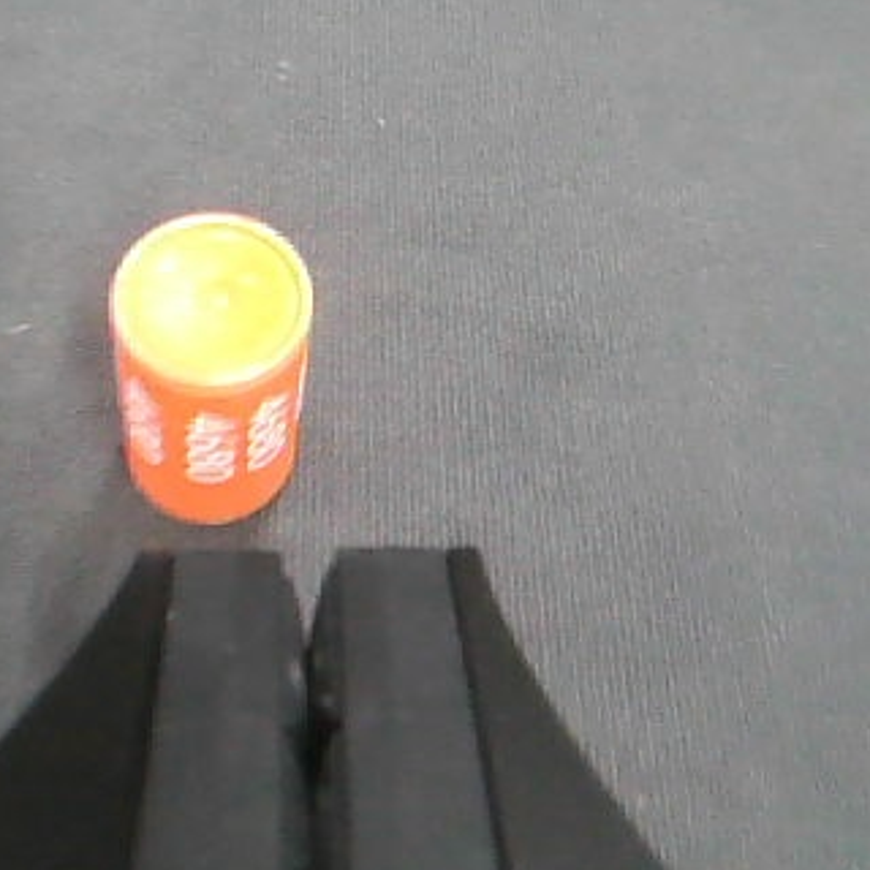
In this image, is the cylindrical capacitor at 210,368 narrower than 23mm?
No.
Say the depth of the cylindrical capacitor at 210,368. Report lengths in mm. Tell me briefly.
292mm or so.
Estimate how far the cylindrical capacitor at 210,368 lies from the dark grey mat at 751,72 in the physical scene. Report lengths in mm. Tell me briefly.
Close to 245mm.
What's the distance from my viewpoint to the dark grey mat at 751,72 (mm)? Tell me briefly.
Somewhere near 446mm.
